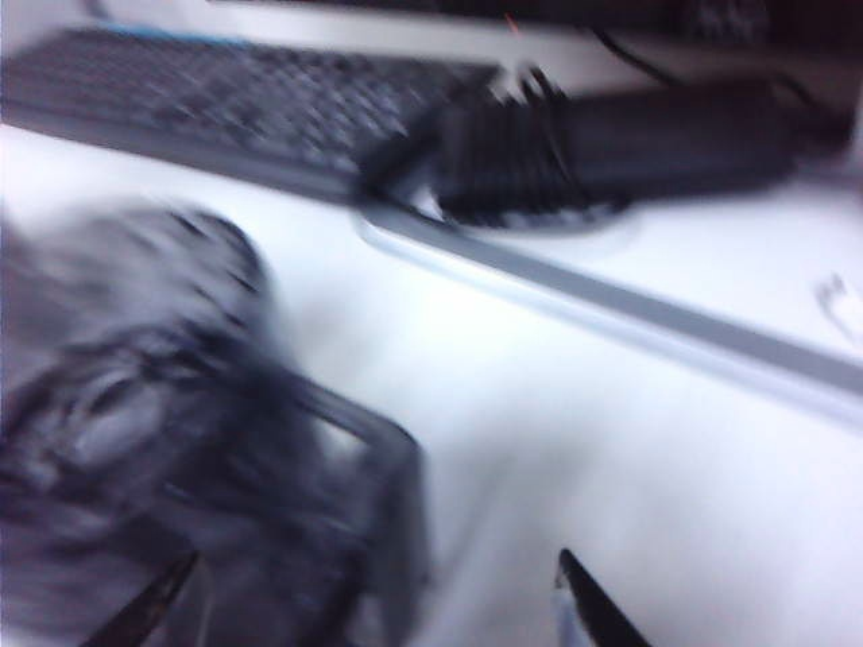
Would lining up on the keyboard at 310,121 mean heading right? nope
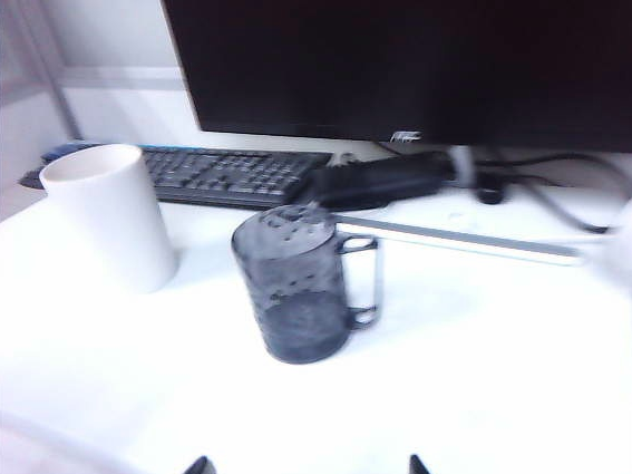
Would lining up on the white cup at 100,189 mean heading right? nope
